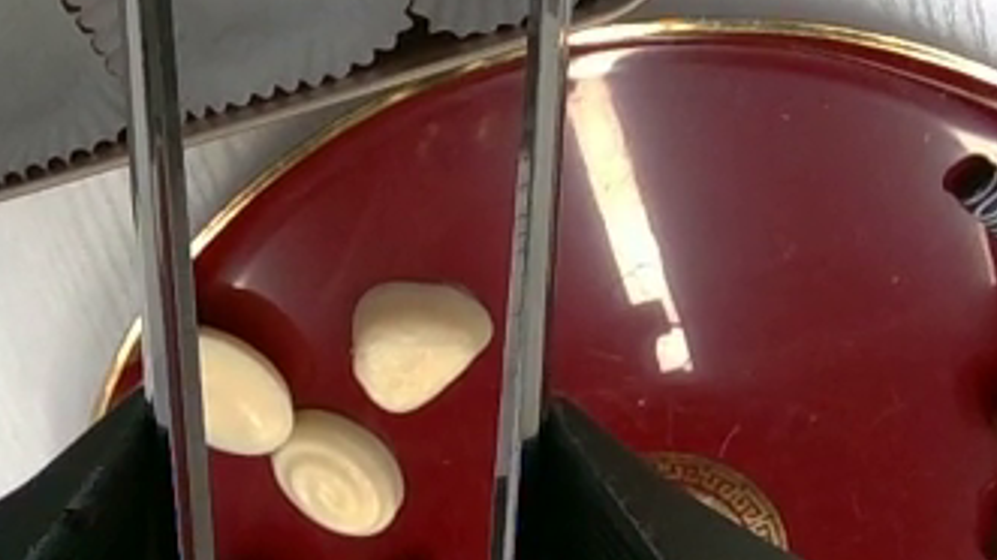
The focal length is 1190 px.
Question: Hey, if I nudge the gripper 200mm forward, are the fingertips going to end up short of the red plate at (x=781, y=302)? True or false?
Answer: false

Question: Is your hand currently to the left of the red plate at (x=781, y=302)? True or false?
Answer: true

